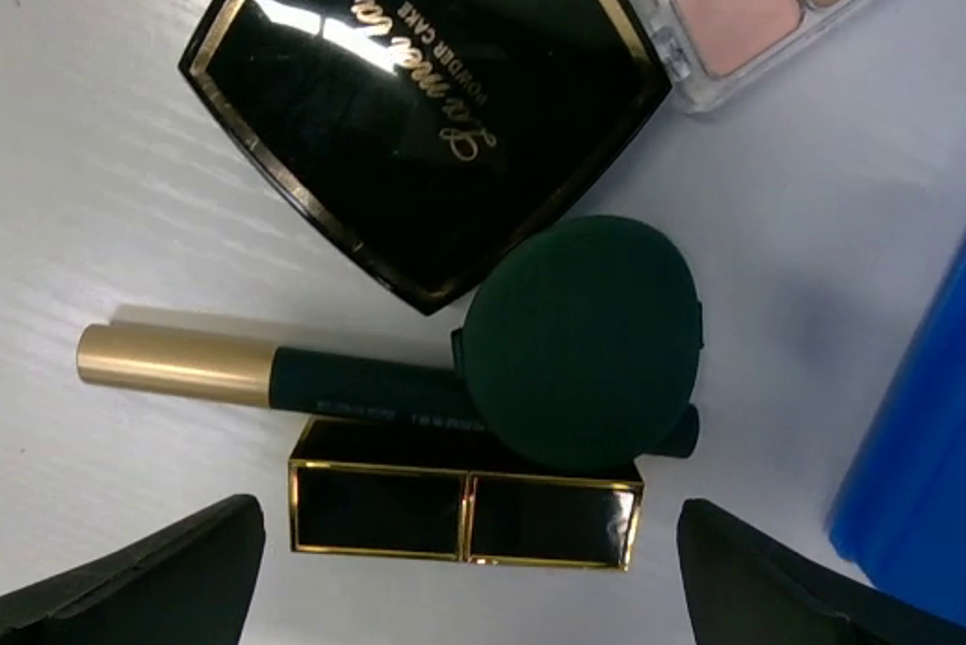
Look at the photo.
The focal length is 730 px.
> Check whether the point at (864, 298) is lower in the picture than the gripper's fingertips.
no
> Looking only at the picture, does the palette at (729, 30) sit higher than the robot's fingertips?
yes
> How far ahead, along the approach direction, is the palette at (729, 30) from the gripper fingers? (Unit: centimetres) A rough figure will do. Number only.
6
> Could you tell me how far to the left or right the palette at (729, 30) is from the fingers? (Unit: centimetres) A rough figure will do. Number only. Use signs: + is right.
+5
